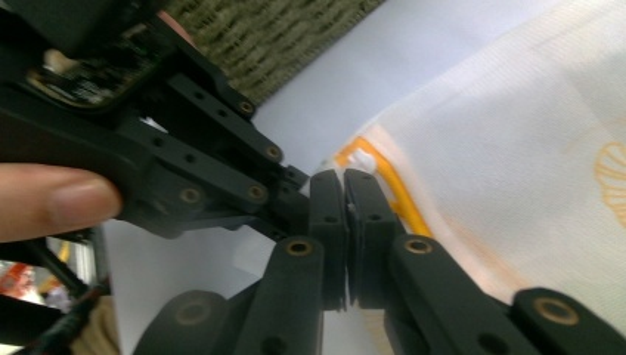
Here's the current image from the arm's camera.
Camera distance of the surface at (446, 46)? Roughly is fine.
185 mm
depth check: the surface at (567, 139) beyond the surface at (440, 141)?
No
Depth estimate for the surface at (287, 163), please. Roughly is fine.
203 mm
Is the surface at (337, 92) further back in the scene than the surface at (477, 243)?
Yes
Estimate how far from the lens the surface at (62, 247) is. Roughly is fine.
1409 mm
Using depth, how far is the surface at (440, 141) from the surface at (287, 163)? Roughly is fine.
96 mm
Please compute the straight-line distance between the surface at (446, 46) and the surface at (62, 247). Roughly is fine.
1747 mm
